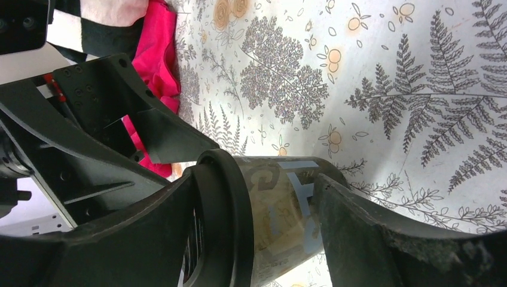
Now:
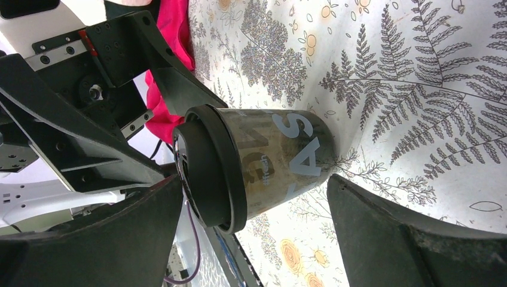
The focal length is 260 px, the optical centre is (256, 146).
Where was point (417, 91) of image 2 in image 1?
[485, 105]
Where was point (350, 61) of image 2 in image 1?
[388, 76]
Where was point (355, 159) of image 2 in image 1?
[397, 186]
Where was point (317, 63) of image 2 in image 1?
[343, 79]
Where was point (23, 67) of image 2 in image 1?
moved
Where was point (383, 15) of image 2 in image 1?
[433, 23]
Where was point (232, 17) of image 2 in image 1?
[231, 36]
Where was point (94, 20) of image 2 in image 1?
[67, 39]
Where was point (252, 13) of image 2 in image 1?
[257, 31]
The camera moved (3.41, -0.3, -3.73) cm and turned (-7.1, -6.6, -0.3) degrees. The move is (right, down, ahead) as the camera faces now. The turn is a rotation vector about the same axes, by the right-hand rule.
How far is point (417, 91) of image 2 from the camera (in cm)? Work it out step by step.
In image 1: (485, 105)
Lens distortion: small
Corrected for the turn = (485, 105) rotated by (7.1, 6.6, 0.3) degrees = (553, 65)
Shift in x = 553 - 417 = 136 px
Pixels from centre = 553 - 256 = 297 px
Depth = (focal length · move right - pixels from centre · move ahead) / shift = (260 · 3.41 - 297 · (-3.73)) / 136 = (886.6 - (-1107.81)) / 136 = 1994.41 / 136 = 14.7 cm
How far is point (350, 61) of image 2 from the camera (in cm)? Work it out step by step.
In image 1: (388, 76)
Lens distortion: small
Corrected for the turn = (388, 76) rotated by (7.1, 6.6, 0.3) degrees = (436, 34)
Shift in x = 436 - 350 = 86 px
Pixels from centre = 436 - 256 = 180 px
Depth = (focal length · move right - pixels from centre · move ahead) / shift = (260 · 3.41 - 180 · (-3.73)) / 86 = (886.6 - (-671.4)) / 86 = 1558 / 86 = 18.1 cm
